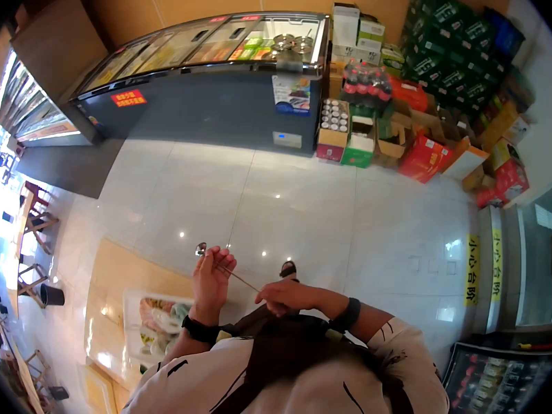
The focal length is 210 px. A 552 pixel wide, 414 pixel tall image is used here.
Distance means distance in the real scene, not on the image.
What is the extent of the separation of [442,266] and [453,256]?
199 millimetres

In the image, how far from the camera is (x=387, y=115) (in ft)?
4.21

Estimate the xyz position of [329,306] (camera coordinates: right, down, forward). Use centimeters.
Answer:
(10.5, 19.7, 37.9)

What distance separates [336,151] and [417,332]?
4.574 feet

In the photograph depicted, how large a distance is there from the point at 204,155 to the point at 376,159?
4.432 ft

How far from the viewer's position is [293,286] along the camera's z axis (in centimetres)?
40.5

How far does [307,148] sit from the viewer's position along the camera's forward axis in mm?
1554

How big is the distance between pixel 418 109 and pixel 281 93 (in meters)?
1.21

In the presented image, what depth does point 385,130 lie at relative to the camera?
128.2cm

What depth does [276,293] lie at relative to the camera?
405 mm

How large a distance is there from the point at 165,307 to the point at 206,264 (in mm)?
494

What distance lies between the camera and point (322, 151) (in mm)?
1563

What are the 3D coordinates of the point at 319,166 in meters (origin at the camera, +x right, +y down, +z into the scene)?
(0.356, -0.326, 1.685)

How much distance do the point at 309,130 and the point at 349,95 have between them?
19.20 inches

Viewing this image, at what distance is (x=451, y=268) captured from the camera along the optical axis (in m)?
1.32

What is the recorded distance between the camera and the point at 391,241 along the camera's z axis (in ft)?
4.40

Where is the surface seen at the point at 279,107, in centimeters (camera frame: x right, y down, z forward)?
(2.4, -60.0, 118.0)

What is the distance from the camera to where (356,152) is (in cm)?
141.6
